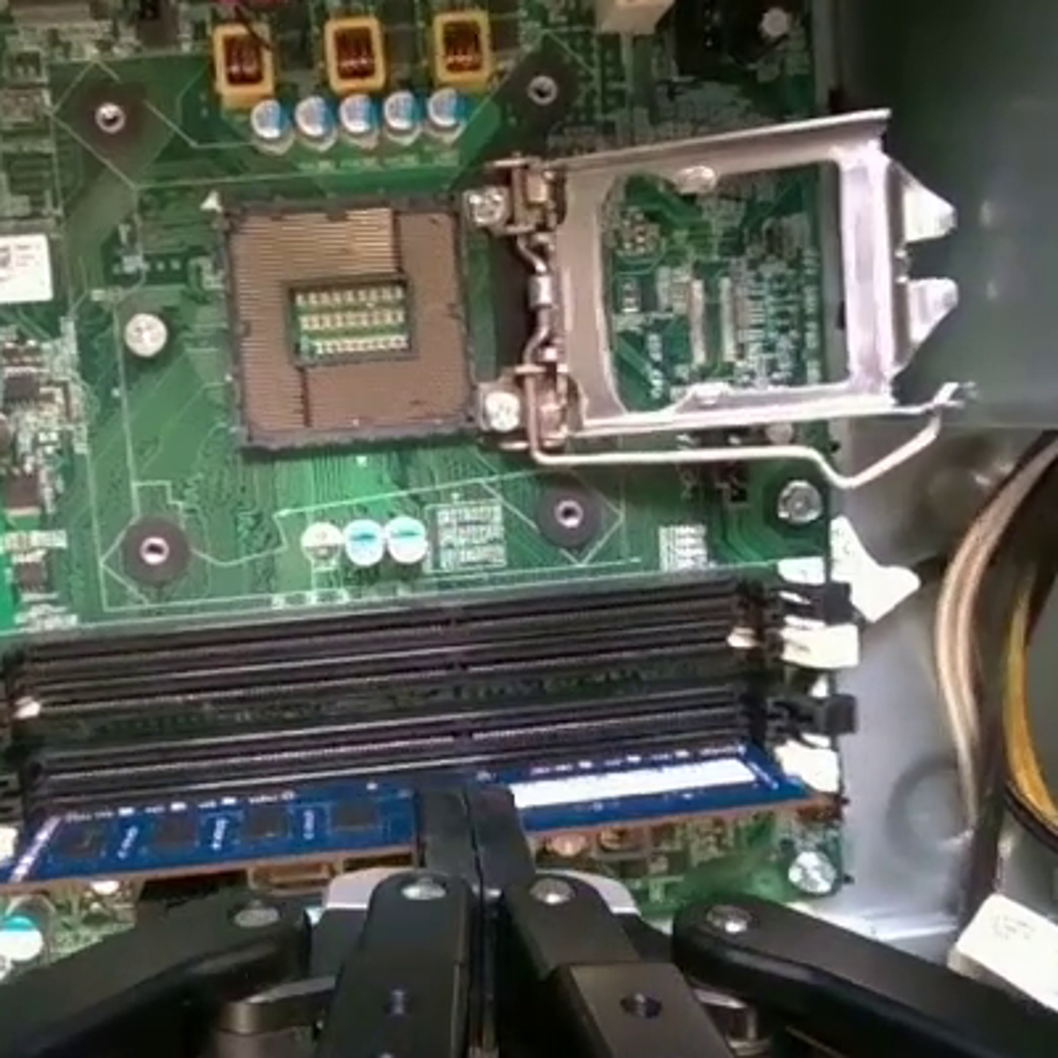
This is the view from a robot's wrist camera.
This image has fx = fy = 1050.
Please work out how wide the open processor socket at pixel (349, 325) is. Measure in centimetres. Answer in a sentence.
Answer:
The open processor socket at pixel (349, 325) is roughly 4.0 cm across.
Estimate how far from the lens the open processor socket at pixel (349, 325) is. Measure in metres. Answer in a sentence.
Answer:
Looking through the camera, the open processor socket at pixel (349, 325) is about 0.182 m away.
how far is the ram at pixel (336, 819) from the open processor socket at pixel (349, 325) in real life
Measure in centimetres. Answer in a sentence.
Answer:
The actual distance between the open processor socket at pixel (349, 325) and the ram at pixel (336, 819) is close to 8.4 cm.
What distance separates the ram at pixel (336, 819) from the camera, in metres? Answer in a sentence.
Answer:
Along the camera's viewing axis, the ram at pixel (336, 819) is 0.173 m out.
